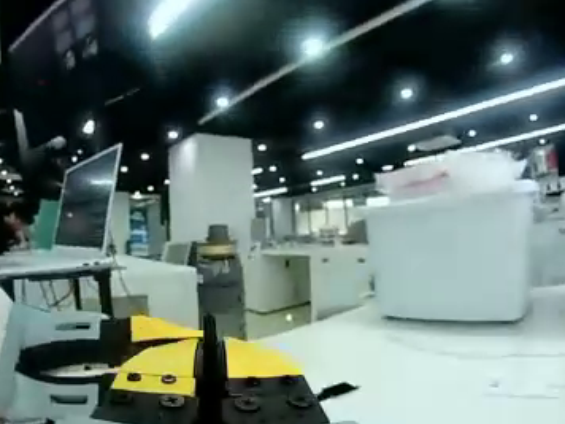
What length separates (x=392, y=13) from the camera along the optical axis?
2.469 m

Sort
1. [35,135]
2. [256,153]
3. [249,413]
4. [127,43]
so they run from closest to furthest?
[249,413]
[127,43]
[35,135]
[256,153]

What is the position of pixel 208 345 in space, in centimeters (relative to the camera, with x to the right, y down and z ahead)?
(-2.4, 4.8, 11.1)

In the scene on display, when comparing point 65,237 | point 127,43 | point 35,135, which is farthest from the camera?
point 35,135

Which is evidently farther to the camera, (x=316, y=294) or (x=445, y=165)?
(x=316, y=294)

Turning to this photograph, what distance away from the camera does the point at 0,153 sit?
4.271 m

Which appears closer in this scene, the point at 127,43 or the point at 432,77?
the point at 127,43

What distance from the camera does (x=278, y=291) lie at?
3.895 meters

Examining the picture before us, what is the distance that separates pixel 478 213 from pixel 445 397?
36.9 centimetres

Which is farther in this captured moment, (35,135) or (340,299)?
(340,299)

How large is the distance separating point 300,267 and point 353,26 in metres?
2.746

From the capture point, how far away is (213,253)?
487mm

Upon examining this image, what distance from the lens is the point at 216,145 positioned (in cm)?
545.8

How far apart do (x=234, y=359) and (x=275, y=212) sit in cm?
548.3

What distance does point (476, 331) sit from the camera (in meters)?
0.570

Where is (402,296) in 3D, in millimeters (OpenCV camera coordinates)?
(287, 200, 742)

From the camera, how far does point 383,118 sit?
17.340 ft

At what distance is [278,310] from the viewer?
392.0 centimetres

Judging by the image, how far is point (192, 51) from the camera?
10.708ft

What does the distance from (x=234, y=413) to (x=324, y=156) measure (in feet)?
19.991

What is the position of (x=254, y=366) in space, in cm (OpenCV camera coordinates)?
(-0.7, 4.7, 9.4)

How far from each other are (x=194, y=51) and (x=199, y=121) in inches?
72.26

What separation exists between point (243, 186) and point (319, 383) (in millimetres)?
5217
